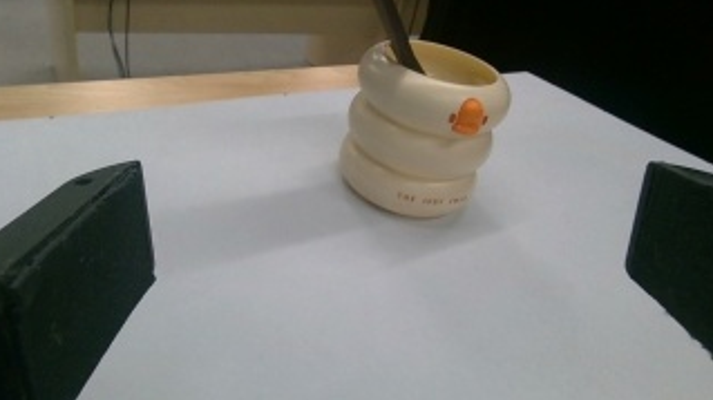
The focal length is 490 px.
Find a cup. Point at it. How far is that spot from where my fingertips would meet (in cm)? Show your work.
Where the fingertips would meet: pixel (381, 197), depth ≈ 11.2 cm
Cup: pixel (425, 119), depth ≈ 29.2 cm
Ahead = object depth − fingertip depth = 29.2 − 11.2 = 18.0 cm
Right of the fingertips ≈ 4.4 cm
Down from the fingertips ≈ -3.6 cm
Distance = √(ahead² + right² + down²) = √(18.0² + 4.4² + (-3.6)²) = 18.9 cm
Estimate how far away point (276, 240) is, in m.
0.29
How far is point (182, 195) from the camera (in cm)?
31.2
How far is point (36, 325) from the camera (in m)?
0.06
